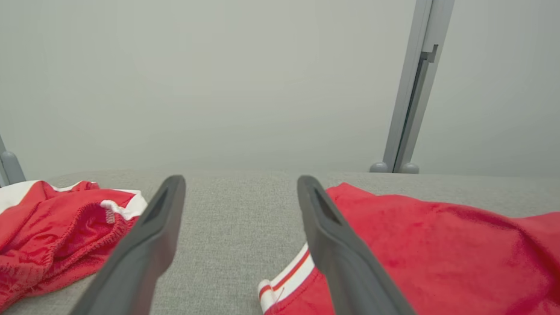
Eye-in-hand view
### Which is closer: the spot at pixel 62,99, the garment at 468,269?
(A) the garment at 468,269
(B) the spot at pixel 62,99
A

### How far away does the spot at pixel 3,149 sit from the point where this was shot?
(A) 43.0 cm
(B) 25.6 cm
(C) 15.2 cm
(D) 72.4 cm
D

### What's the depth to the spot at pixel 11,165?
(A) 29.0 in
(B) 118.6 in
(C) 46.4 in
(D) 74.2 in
A

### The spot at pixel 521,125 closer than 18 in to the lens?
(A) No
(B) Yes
A

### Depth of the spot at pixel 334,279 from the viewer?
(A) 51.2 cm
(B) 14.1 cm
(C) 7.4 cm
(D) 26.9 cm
C

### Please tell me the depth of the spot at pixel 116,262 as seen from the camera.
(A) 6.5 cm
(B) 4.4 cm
A

